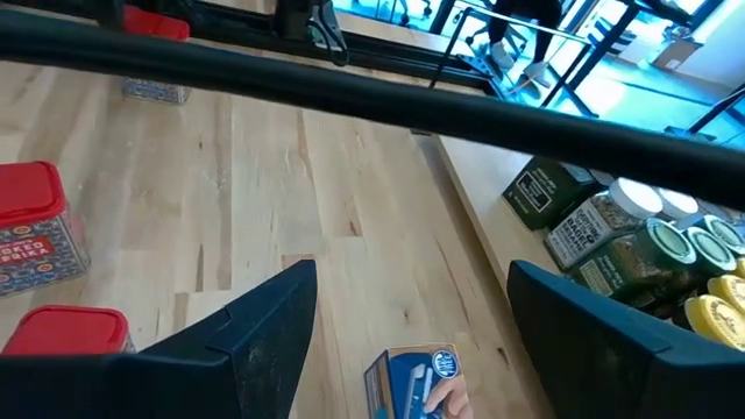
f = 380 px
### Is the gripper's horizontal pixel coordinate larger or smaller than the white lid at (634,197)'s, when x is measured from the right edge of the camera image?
Larger

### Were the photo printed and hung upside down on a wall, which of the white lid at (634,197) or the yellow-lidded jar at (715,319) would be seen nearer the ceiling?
The yellow-lidded jar

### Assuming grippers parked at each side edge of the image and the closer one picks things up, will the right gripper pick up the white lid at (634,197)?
Yes

